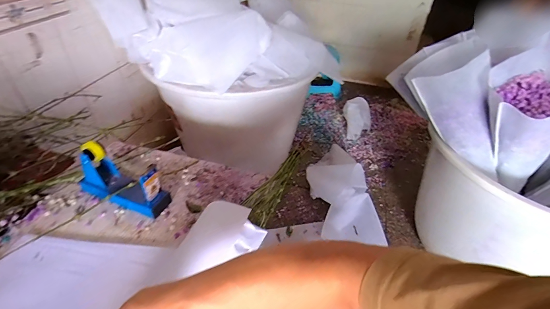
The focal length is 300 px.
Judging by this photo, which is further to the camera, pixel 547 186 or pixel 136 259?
pixel 547 186

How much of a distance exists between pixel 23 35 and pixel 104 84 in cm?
44.3

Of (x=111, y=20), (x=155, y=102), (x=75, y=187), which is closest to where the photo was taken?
(x=75, y=187)

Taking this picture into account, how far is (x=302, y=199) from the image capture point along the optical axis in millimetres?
1574

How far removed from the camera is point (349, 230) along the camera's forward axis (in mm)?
1406

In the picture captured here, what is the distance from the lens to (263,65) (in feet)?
3.585

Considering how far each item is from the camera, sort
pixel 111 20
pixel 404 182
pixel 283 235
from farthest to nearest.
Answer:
pixel 404 182 > pixel 283 235 > pixel 111 20

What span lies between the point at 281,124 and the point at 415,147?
44.03 inches

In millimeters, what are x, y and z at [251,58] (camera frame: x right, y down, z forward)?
(-88, -354, 1117)

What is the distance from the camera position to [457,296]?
21.5 centimetres

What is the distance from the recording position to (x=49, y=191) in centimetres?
71.7

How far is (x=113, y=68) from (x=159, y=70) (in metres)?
0.392

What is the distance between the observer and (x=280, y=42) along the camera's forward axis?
1112mm

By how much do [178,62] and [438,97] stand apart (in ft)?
2.739

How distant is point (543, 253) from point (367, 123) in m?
1.354

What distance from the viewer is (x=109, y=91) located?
1.340 m

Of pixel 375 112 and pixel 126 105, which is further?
pixel 375 112

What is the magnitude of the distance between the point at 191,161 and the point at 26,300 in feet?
1.402

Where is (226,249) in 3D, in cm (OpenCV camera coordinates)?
(-7.9, 15.6, 49.6)

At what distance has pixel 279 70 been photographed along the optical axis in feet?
3.516

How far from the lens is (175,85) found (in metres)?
1.060

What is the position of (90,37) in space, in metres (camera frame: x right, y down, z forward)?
(-0.677, -0.427, 1.103)

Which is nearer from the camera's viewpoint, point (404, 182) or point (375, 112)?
point (404, 182)
